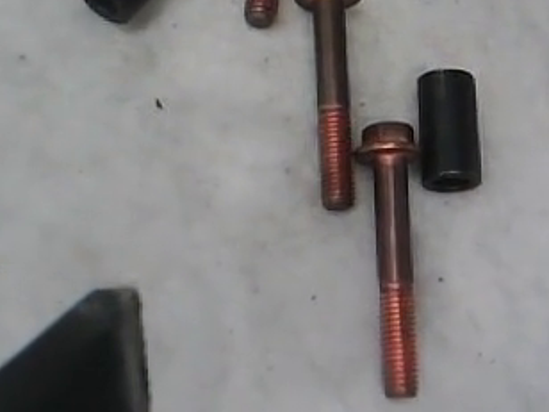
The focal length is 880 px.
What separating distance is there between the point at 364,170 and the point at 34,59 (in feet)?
0.31

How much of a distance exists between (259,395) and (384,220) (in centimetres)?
5.6

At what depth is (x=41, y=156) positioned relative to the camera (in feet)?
0.77

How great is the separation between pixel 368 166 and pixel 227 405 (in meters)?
0.08

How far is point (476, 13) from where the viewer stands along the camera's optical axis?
0.916 ft

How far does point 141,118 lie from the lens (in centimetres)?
24.3

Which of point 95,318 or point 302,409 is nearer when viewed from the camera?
point 95,318

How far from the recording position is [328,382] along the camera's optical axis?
0.23m

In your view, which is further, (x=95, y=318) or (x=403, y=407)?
(x=403, y=407)

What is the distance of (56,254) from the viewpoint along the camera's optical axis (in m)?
0.23

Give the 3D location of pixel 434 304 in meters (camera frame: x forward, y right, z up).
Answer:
(0.248, 0.045, -0.027)

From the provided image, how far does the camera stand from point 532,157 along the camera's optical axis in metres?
0.27

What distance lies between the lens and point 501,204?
262 millimetres

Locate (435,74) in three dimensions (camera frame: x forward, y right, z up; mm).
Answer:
(255, 47, 39)

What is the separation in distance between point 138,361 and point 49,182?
12.4 cm

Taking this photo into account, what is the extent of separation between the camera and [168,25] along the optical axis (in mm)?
253

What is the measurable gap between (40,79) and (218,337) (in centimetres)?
8.3

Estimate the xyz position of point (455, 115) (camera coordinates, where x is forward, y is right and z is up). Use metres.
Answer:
(0.249, 0.052, 0.026)

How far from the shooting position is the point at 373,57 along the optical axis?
266 millimetres

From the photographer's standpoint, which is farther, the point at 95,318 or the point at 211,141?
the point at 211,141

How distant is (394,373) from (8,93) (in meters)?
0.12
